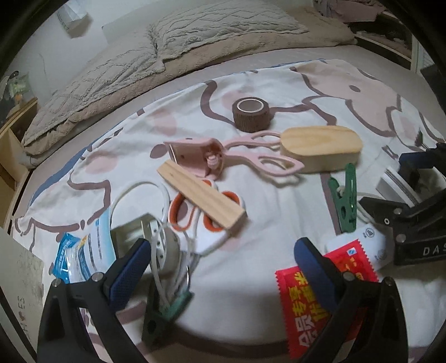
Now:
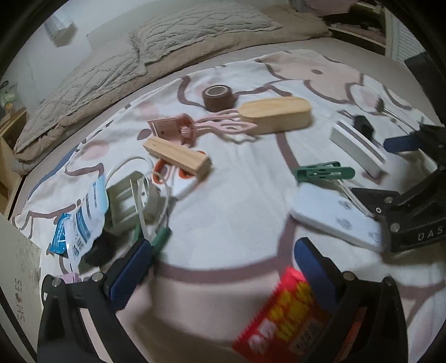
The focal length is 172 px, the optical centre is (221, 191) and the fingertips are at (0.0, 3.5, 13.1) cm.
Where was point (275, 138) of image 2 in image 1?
[320, 181]
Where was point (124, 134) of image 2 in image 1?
[135, 147]
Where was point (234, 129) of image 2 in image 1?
[275, 166]
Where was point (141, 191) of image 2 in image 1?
[156, 240]
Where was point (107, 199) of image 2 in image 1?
[113, 248]
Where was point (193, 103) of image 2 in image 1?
[220, 117]
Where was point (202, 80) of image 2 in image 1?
[231, 88]
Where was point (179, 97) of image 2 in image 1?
[202, 107]
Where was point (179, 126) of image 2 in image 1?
[204, 152]
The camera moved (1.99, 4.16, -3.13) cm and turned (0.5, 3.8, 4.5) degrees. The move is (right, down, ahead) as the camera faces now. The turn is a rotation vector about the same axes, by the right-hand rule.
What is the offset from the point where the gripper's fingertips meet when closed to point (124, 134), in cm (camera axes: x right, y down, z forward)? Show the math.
Match in image 1: (135, 147)
Lens distortion: too large to triangulate
Depth: about 22.5 cm
Right of the camera: about -15.1 cm
Down from the camera: about -8.9 cm
From the fingertips = (right, down, depth) - fingertips = (-15.1, -8.9, 22.5) - (0.0, 3.5, 13.1) = (-15.1, -12.4, 9.4) cm
If I closed now, would that point be between the fingertips? no
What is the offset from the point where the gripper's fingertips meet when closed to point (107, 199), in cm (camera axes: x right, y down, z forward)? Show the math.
Match in image 1: (113, 248)
Lens distortion: too large to triangulate
Depth: about 11.9 cm
Right of the camera: about -9.4 cm
Down from the camera: about 0.7 cm
From the fingertips = (right, down, depth) - fingertips = (-9.4, 0.7, 11.9) - (0.0, 3.5, 13.1) = (-9.4, -2.8, -1.2) cm
If I closed now, would that point be between the fingertips? no
